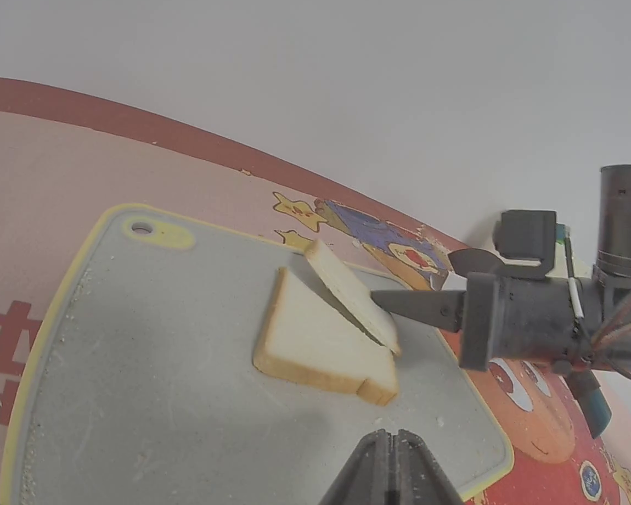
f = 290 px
From where the picture was taken, the spot at pixel x=252, y=334 is about 4.7 inches away.
The photo places the spot at pixel x=189, y=324 at a depth of 4.2 inches.
The spot at pixel x=560, y=168 has a depth from the camera of 17.8 inches.
The spot at pixel x=560, y=168 and the spot at pixel x=193, y=84 are 25.5 inches apart.
The depth of the spot at pixel x=127, y=206 is 6.1 inches.
Straight-line distance, the spot at pixel x=286, y=188 to the spot at pixel x=189, y=324: 8.0 inches.
The depth of the spot at pixel x=193, y=84 is 11.5 inches.
